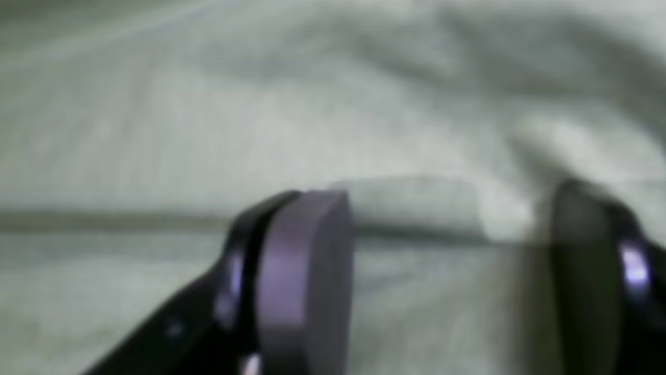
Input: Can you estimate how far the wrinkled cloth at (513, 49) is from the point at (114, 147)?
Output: It's about 8.3 centimeters.
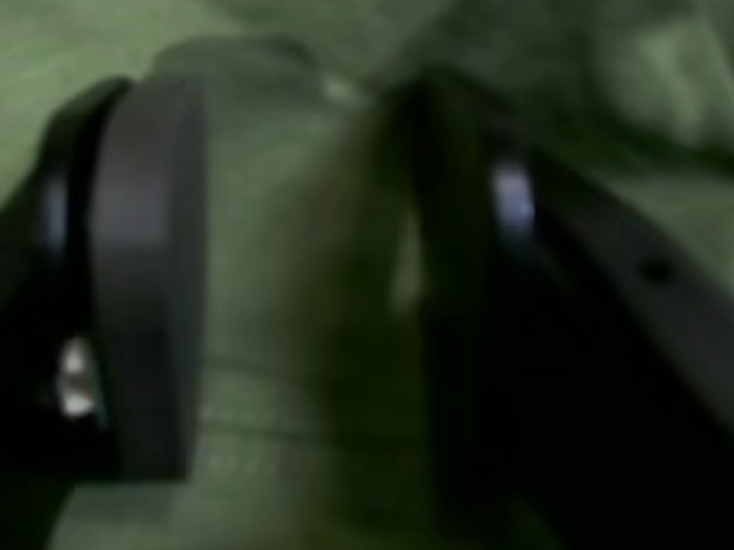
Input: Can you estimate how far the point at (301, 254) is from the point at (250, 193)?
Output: It's about 0.9 centimeters.
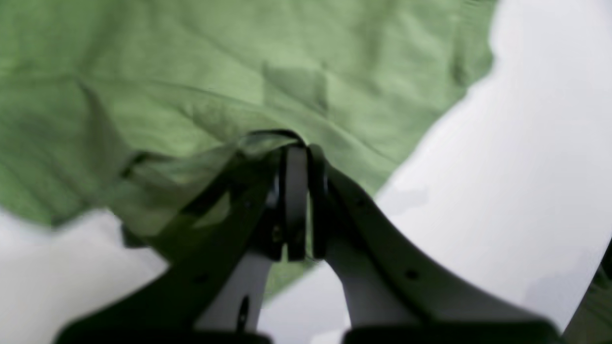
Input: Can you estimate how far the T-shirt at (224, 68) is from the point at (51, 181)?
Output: It's about 8.7 centimeters.
